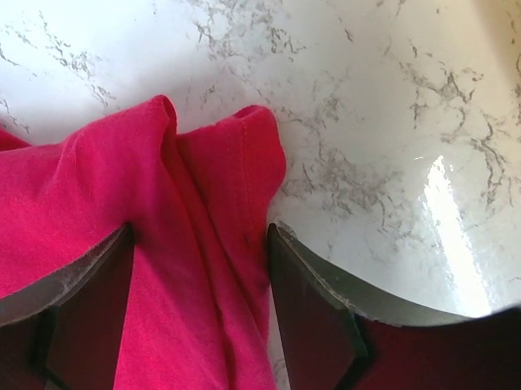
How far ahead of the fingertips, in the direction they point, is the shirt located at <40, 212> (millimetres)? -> 11 millimetres.
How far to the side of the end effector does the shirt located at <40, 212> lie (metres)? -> Left by 0.064 metres.
